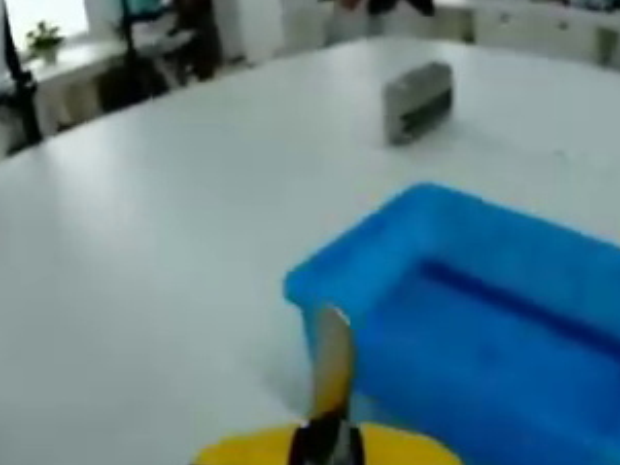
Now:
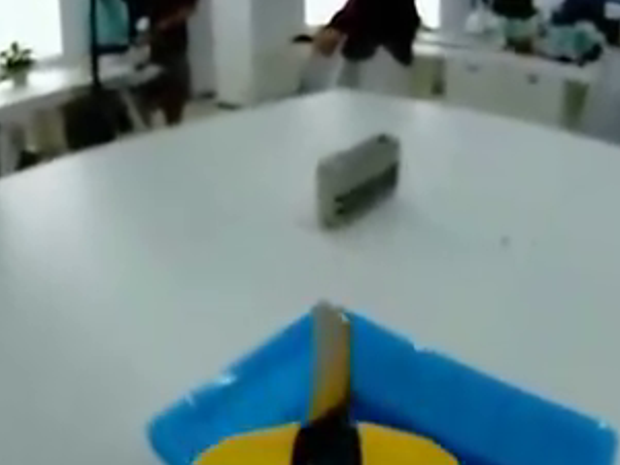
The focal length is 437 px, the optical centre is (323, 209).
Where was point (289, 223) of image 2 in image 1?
[351, 145]
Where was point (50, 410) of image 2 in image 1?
[149, 314]
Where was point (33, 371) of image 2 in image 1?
[126, 284]
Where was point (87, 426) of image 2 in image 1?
[190, 323]
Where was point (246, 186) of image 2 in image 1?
[307, 118]
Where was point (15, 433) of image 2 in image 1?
[113, 340]
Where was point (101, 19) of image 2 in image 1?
out of view
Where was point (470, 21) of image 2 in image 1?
out of view
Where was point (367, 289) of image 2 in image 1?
hidden
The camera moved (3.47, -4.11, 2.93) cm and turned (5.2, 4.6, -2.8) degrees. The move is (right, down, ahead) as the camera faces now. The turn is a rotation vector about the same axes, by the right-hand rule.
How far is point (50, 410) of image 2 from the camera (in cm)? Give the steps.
In image 1: (149, 314)
Lens distortion: too large to triangulate
Depth ≈ 21.2 cm
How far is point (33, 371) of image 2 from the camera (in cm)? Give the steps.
In image 1: (126, 284)
Lens distortion: too large to triangulate
Depth ≈ 23.9 cm
